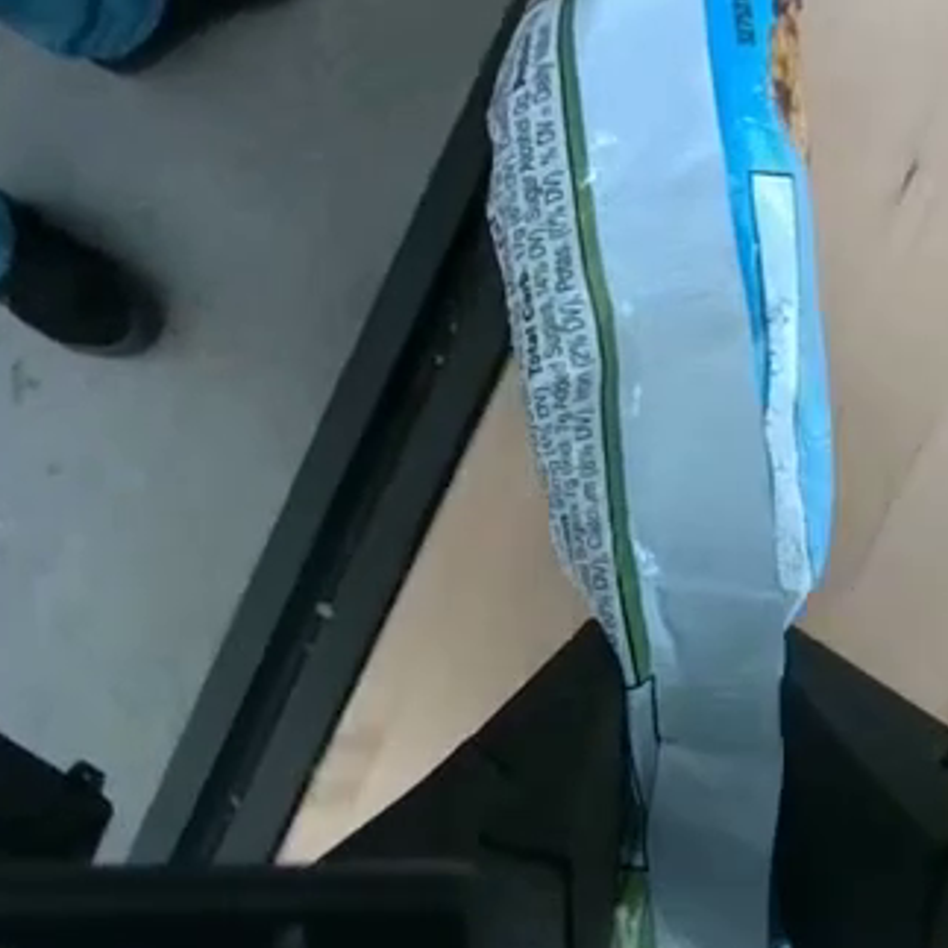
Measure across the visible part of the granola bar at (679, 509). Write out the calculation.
Real size ~ 2.7 cm
Edges: (549, 531), (833, 484)
Size in the image = sqrt((833 - 549)**2 + (531 - 484)**2) = 288 px
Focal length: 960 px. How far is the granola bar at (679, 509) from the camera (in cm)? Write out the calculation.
Distance = focal length * real size / size in the image = 960 * 2.7 / 288 = 9.0 cm
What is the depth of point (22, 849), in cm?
29.9
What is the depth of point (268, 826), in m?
0.13
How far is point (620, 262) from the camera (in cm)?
8.5
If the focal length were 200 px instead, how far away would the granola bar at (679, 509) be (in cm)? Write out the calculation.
Distance = focal length * real size / size in the image = 200 * 2.7 / 288 = 1.9 cm
